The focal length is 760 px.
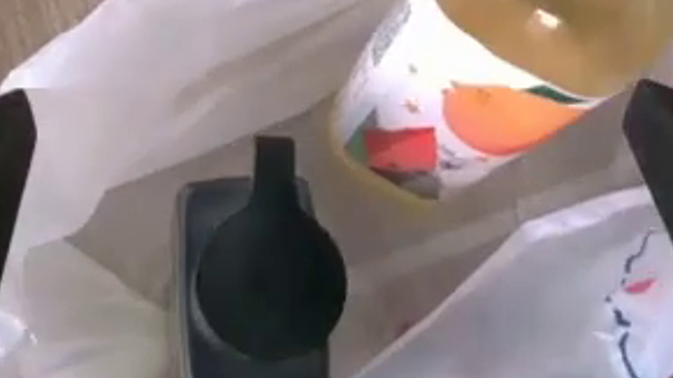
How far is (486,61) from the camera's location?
0.631ft

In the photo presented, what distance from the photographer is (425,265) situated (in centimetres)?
30.5

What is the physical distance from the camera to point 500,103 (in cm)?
20.5

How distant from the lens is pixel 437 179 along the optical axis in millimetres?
268

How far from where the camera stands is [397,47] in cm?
21.8

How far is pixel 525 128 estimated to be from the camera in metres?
0.217

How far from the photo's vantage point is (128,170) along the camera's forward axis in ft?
0.895

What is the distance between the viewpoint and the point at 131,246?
27.7 cm

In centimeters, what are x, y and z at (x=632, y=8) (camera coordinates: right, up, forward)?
(6.9, 4.3, 18.2)

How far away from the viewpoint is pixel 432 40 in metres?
0.200

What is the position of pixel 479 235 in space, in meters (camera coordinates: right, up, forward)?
(0.057, -0.018, 0.314)
